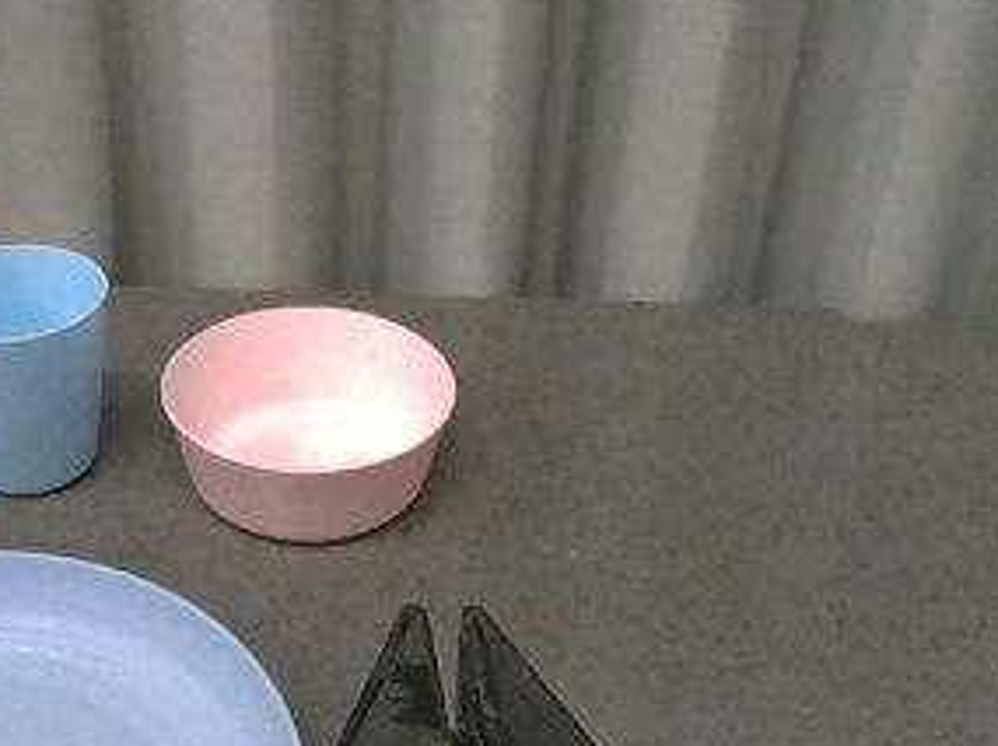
Looking at this image, is the cup placed to the right or the left of the pink bowl @ (309, 415)?
A) left
B) right
Answer:
A)
Is the 48 millimeters finger gap wide enough to fit the pink bowl @ (309, 415)?
A) No
B) Yes
Answer:
A)
